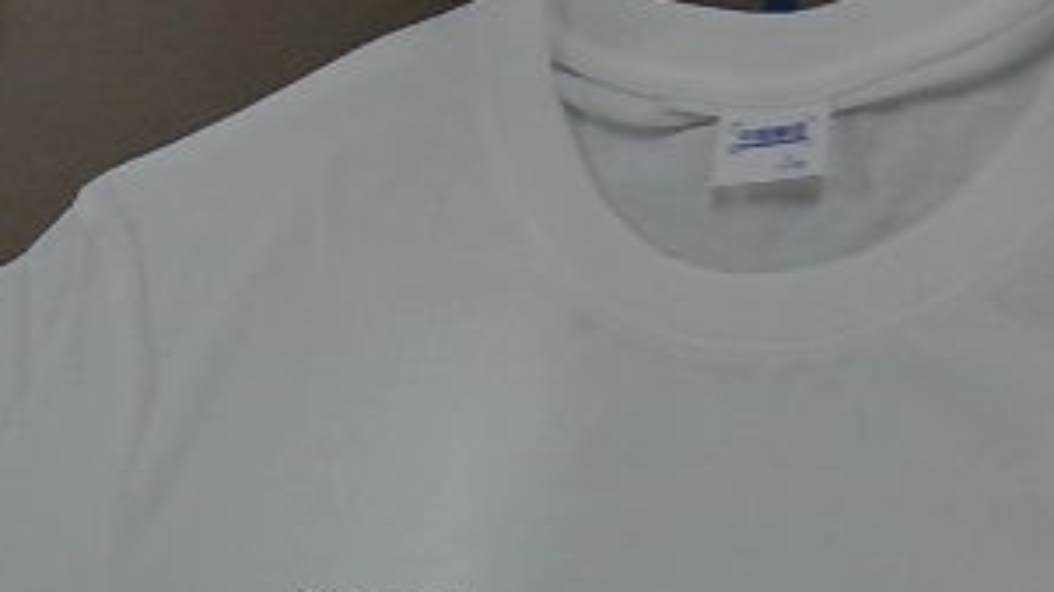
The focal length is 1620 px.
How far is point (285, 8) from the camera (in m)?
0.545
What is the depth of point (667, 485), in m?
0.446
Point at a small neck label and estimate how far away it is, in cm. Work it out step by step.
Position in the image: (772, 145)
Opposite edges: (716, 149), (825, 140)
Size in pixels = √((825 - 716)² + (149 - 140)²) = 109 px
True size ≈ 2.9 cm
Distance from the camera = focal length × true size / size in pixels = 1620 × 2.9 / 109 = 43.1 cm
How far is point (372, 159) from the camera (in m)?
0.516
